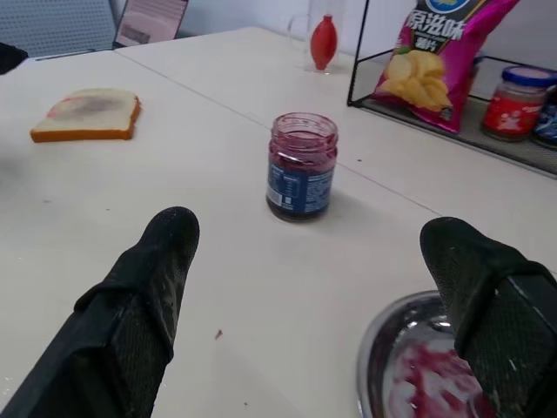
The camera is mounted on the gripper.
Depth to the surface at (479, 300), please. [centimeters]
Estimated at 7.2 centimeters.
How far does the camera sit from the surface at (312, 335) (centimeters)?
Around 21.8 centimeters.
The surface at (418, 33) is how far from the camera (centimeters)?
The surface at (418, 33) sits about 42.9 centimeters away.
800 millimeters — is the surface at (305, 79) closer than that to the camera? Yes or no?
Yes.
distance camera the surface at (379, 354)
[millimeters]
Its depth is about 192 millimeters.
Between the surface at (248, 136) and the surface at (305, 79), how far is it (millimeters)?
It comes to 237 millimeters.
